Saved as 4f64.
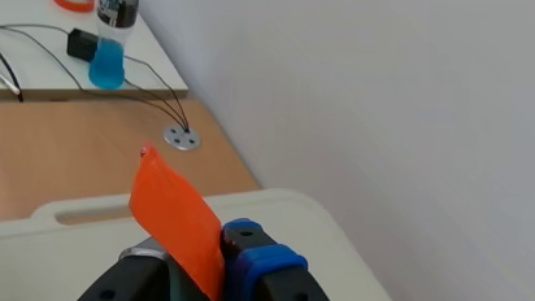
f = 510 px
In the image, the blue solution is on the left.
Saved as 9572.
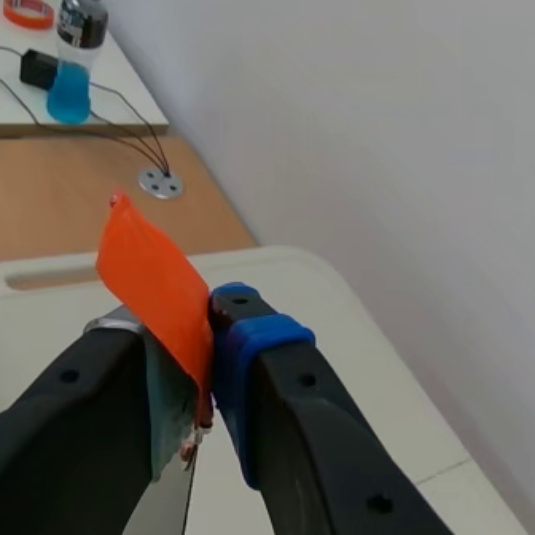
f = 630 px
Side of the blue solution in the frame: left.
